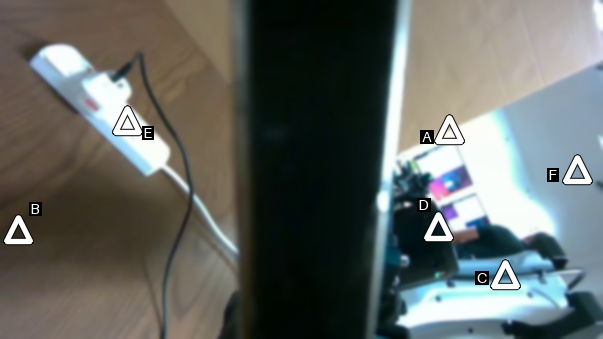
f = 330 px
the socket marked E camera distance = 46.8 cm.
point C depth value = 31.2 cm.
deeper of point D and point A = Point A.
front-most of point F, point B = Point B.
